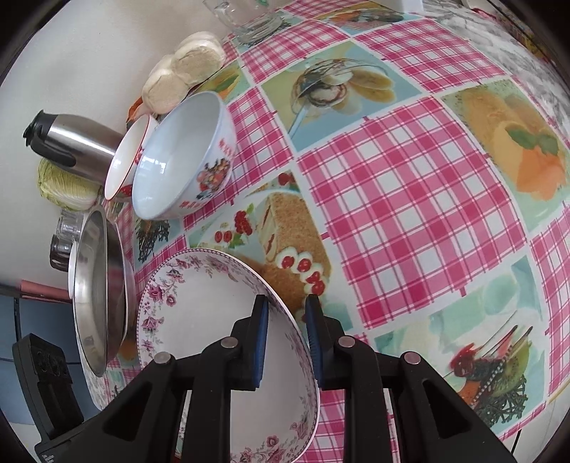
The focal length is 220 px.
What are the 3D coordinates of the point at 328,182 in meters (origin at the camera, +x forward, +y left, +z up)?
(0.135, -0.029, 0.040)

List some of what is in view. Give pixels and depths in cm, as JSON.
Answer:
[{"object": "pink checked tablecloth", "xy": [410, 199], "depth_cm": 11.0}]

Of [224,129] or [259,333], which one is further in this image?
[224,129]

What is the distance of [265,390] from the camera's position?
0.404 ft

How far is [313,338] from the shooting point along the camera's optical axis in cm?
8.5

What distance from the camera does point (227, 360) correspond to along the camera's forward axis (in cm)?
6.7

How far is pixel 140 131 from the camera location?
0.21m

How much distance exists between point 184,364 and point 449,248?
138 millimetres

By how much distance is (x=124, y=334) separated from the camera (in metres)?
0.18

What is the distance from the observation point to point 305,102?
156 mm

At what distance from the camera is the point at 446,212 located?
98 mm

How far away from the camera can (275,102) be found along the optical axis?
171 mm

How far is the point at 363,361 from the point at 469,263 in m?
0.09

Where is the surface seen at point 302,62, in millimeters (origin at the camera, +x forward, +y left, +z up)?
(167, -19, 187)

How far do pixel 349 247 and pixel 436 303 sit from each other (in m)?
0.06

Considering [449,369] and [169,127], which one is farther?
[169,127]

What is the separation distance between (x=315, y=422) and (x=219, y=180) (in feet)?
0.51

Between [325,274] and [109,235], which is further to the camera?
[109,235]
